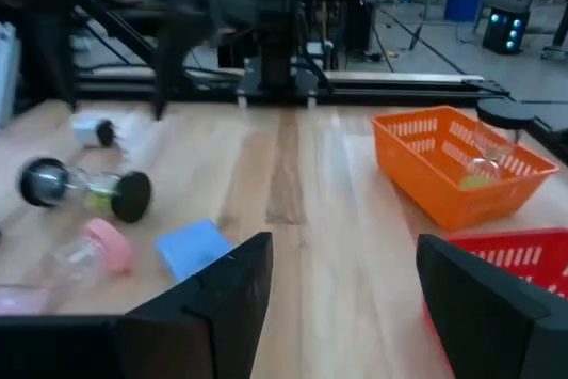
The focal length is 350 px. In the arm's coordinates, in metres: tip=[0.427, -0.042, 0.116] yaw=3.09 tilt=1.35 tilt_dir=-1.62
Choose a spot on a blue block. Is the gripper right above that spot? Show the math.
Blue block: at (193, 249)
Where the gripper would land: below the picture
Gap right in the picture ≈ -0.094 m
Gap up in the picture ≈ 0.102 m
Picture right, in the arm's axes = (cos(yaw), sin(yaw)) = (cos(3.09), sin(3.09)) = (-0.999, 0.052)
Picture up, in the arm's axes = (-sin(yaw), cos(yaw)) = (-0.052, -0.999)
Move = gap right * picture right + gap up * picture up = -0.094 * (-0.999, 0.052) + 0.102 * (-0.052, -0.999) = (0.089, -0.107) m
Target = tip + move = (0.427, -0.042) + (0.089, -0.107) = (0.516, -0.149) m
Distance to move = sqrt(0.089^2 + (-0.107)^2) = 0.139 m
Lined up (within 0.02 m)? 0.139 >= 0.02, so no
